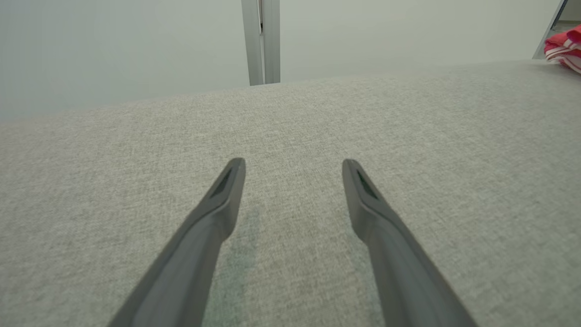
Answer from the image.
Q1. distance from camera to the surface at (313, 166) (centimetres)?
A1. 14.6 centimetres

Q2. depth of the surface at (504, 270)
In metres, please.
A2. 0.098 metres

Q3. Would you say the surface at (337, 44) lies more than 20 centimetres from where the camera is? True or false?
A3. true

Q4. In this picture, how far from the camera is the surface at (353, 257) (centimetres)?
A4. 10.2 centimetres

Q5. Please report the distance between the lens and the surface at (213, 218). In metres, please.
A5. 0.074 metres

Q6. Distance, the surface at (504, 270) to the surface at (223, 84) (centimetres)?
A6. 56.5 centimetres

